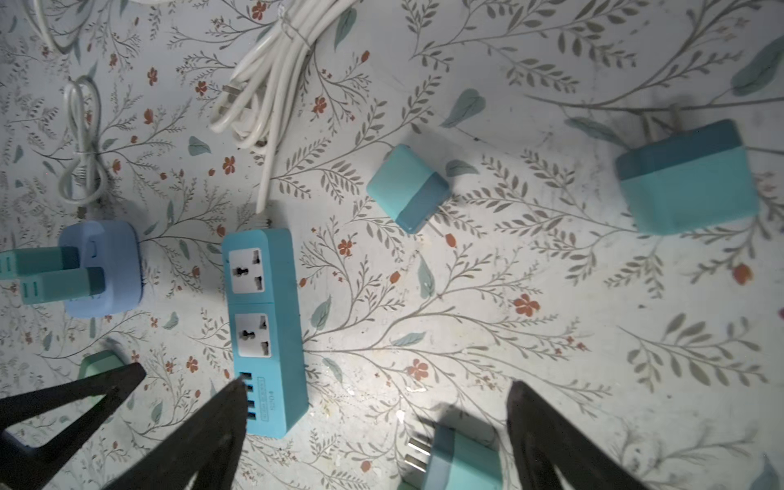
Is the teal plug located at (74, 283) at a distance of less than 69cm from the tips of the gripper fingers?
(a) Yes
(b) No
a
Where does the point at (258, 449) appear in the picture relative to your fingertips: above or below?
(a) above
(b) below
b
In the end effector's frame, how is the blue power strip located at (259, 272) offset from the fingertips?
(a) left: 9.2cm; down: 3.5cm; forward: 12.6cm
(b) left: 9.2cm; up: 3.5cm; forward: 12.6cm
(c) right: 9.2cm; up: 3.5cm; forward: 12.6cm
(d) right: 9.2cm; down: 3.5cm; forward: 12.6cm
a
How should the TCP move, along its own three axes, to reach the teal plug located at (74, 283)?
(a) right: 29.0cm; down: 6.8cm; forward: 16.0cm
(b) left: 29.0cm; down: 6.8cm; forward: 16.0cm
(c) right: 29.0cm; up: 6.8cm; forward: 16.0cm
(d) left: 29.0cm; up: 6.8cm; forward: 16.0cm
b
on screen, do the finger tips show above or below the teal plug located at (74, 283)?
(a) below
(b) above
a
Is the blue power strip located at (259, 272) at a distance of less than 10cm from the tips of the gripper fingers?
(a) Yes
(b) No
b
